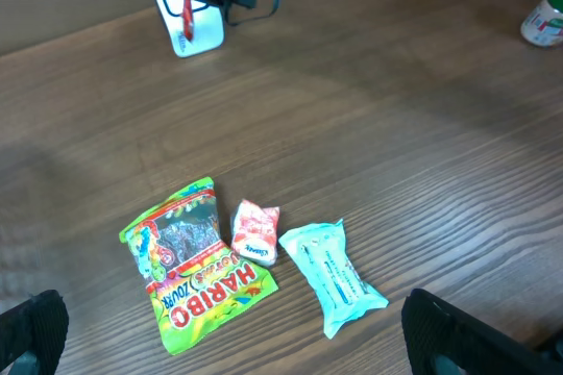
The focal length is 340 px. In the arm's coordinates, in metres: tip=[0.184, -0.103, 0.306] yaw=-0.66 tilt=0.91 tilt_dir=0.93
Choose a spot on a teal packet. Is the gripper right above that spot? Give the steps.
Teal packet: at (313, 243)
Going straight down, the gripper lands at: (243, 342)
Gap right in the image ≈ 0.084 m
Gap up in the image ≈ 0.107 m
Image right, in the arm's axes = (cos(yaw), sin(yaw)) = (cos(-0.66), sin(-0.66)) = (0.790, -0.613)
Image up, in the arm's axes = (-sin(yaw), cos(yaw)) = (0.613, 0.790)
Move = gap right × image right + gap up × image up = 0.084 × (0.790, -0.613) + 0.107 × (0.613, 0.790) = (0.132, 0.033) m
Goal = tip + move = (0.184, -0.103) + (0.132, 0.033) = (0.316, -0.070) m
Distance to move = √(0.132² + 0.033²) = 0.136 m
Lined up (within 0.02 m)? 0.136 ≥ 0.02, so no
